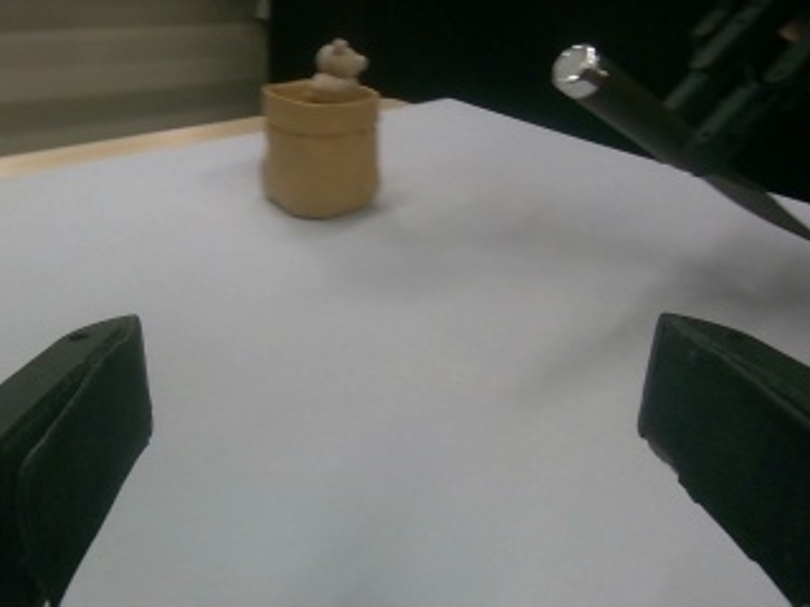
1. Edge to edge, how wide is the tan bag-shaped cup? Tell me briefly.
73 mm
